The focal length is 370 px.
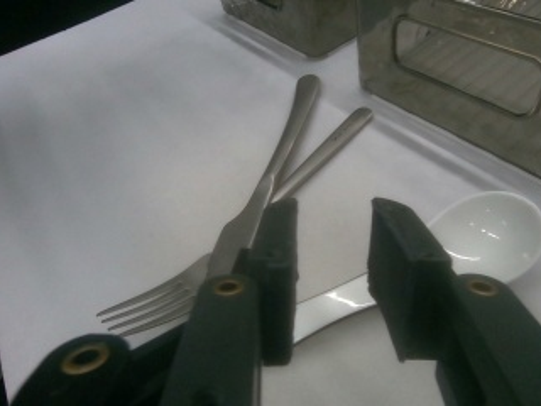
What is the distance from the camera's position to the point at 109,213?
233mm

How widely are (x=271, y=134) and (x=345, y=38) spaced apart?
112 millimetres

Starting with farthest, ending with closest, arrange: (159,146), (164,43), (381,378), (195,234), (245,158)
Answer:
1. (164,43)
2. (159,146)
3. (245,158)
4. (195,234)
5. (381,378)

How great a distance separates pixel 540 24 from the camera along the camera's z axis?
13.4 centimetres

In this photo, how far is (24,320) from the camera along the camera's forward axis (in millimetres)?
199

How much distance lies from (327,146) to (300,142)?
0.020m

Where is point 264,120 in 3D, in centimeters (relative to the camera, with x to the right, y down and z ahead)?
(-0.4, -5.7, 25.6)

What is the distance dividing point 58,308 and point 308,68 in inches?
8.96

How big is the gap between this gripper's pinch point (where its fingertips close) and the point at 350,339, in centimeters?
6.9

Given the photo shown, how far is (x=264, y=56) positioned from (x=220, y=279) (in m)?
0.271

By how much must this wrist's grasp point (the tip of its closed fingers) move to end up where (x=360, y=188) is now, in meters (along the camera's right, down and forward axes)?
(0.032, -0.015, 0.091)

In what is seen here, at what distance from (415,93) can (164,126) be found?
0.176 metres

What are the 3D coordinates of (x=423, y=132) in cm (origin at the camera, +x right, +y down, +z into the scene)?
(9.3, -4.3, 21.6)

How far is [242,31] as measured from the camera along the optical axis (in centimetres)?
34.2

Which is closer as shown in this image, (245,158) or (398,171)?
(398,171)

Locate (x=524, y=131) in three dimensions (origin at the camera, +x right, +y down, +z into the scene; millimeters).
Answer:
(123, -35, 167)

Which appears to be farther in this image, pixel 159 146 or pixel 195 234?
pixel 159 146

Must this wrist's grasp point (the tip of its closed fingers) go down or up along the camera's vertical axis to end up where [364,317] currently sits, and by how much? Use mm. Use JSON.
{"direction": "down", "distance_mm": 44}

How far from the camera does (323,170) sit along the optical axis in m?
0.216

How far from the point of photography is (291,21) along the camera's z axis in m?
0.280

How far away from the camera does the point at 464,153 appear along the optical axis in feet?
0.657

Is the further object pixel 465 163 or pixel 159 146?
pixel 159 146

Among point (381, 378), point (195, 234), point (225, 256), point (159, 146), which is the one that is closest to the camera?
point (381, 378)

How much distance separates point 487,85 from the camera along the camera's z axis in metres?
0.216

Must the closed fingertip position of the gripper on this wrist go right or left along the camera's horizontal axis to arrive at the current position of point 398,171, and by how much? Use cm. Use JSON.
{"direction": "right", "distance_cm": 5.4}

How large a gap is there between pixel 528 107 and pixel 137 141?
0.793 ft

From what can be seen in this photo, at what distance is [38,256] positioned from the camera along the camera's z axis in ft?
0.739
